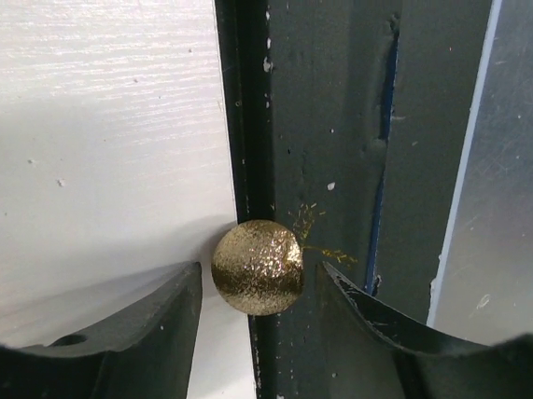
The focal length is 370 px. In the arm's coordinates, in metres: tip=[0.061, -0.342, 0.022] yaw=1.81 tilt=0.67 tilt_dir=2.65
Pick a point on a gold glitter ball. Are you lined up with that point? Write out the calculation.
Gold glitter ball: pixel (257, 256)
Where the gripper would land if lowered straight down: (257, 269)
Error right in the image ≈ -0.004 m
Error up in the image ≈ 0.009 m
Image right, in the arm's axes = (cos(yaw), sin(yaw)) = (cos(1.81), sin(1.81)) = (-0.237, 0.972)
Image up, in the arm's axes = (-sin(yaw), cos(yaw)) = (-0.972, -0.237)
Move = error right · image right + error up · image up = -0.004 · (-0.237, 0.972) + 0.009 · (-0.972, -0.237) = (-0.008, -0.006) m
Goal = tip + move = (0.061, -0.342) + (-0.008, -0.006) = (0.053, -0.348) m
Distance to move = √((-0.008)² + (-0.006)²) = 0.010 m
Lined up (within 0.02 m)? 0.010 < 0.02, so yes
